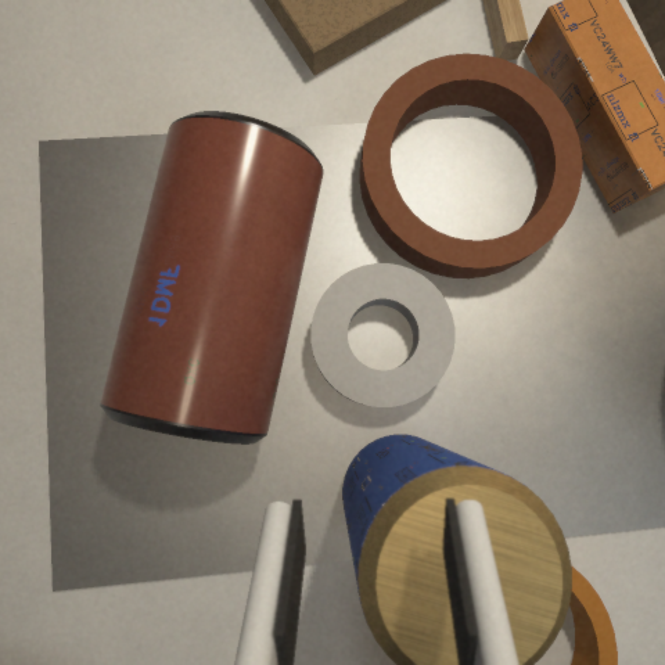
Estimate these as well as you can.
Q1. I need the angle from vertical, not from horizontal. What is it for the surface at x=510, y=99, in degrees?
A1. 1

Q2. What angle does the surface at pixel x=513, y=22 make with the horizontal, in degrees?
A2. 0

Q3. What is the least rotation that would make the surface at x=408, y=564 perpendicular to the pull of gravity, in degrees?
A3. 0

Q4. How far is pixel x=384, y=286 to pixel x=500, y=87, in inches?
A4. 4.3

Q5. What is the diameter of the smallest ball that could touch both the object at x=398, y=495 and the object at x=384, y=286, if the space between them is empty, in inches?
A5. 0.5

